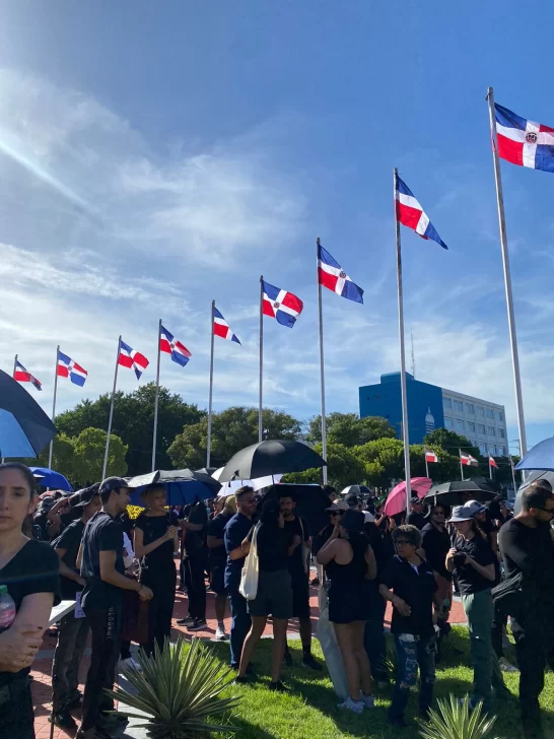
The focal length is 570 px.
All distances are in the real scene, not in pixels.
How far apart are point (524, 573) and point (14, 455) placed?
370 cm

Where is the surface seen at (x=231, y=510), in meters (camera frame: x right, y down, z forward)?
(-0.66, 2.06, 8.34)

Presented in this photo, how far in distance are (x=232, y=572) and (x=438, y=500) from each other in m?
3.65

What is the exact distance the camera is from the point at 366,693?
525cm

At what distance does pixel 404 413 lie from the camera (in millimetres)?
12234

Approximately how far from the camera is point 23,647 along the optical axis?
2.06 metres

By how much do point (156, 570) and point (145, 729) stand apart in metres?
1.40

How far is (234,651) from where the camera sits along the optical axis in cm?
610

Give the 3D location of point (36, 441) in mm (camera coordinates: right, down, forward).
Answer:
(-1576, 468, 3715)

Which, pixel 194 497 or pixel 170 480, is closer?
pixel 170 480

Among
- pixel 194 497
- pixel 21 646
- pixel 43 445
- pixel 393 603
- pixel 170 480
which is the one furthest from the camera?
pixel 194 497

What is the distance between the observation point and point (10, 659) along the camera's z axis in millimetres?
2055

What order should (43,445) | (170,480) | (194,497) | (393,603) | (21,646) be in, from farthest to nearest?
(194,497)
(170,480)
(393,603)
(43,445)
(21,646)

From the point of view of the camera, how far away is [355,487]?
1559cm

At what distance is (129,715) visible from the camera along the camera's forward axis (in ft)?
13.0

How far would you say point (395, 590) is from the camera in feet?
16.3

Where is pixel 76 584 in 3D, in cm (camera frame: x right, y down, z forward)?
(-186, 200, 528)

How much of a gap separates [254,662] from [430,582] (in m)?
2.70

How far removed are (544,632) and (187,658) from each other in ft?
8.67

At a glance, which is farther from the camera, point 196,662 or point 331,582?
point 331,582

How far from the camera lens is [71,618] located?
4.86 m

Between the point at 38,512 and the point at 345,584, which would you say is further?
the point at 38,512

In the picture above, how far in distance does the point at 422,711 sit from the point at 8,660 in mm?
4042
